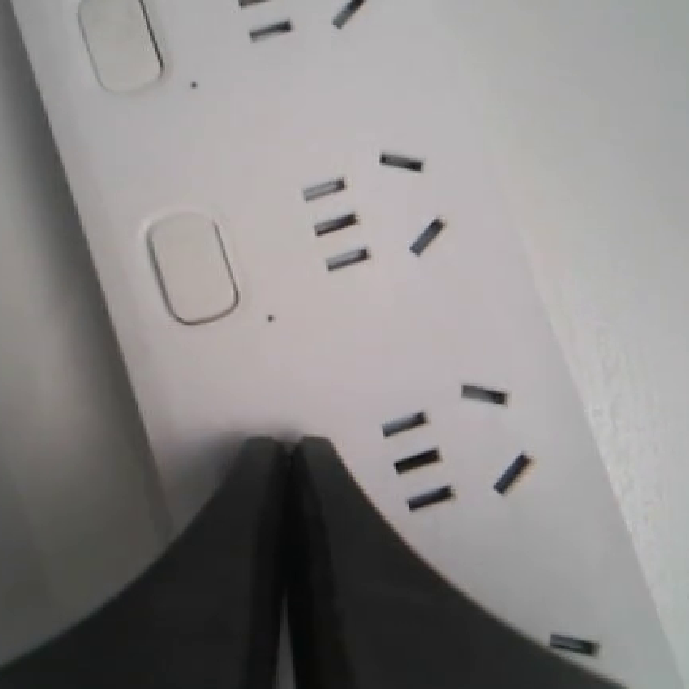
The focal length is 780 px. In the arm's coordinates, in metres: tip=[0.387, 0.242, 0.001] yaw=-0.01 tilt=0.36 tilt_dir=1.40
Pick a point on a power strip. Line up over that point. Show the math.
Power strip: at (309, 260)
Where the gripper would land: (280, 514)
Error right in the picture ~ 0.004 m
Error up in the picture ~ 0.043 m
Picture right, in the arm's axes = (cos(yaw), sin(yaw)) = (cos(-0.01), sin(-0.01)) = (1.000, -0.010)
Picture up, in the arm's axes = (-sin(yaw), cos(yaw)) = (0.010, 1.000)
Move = error right * picture right + error up * picture up = 0.004 * (1.000, -0.010) + 0.043 * (0.010, 1.000) = (0.004, 0.043) m
Goal = tip + move = (0.387, 0.242) + (0.004, 0.043) = (0.391, 0.285) m
Distance to move = sqrt(0.004**2 + 0.043**2) = 0.043 m
Lined up before moving (within 0.02 m)? 0.043 >= 0.02, so no
